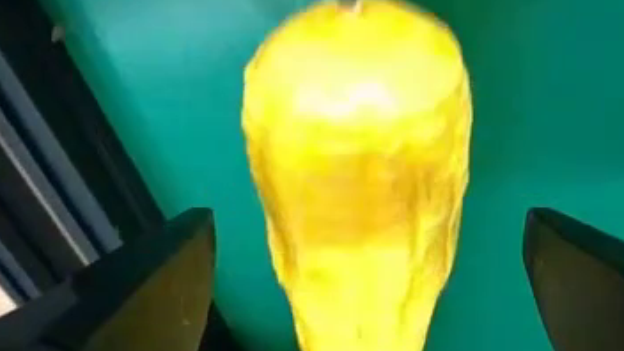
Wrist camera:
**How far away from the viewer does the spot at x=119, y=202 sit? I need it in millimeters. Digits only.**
160

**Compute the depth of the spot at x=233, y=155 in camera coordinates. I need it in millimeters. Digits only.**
145

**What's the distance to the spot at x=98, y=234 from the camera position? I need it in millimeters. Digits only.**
162

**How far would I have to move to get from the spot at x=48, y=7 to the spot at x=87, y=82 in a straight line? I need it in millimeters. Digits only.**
20

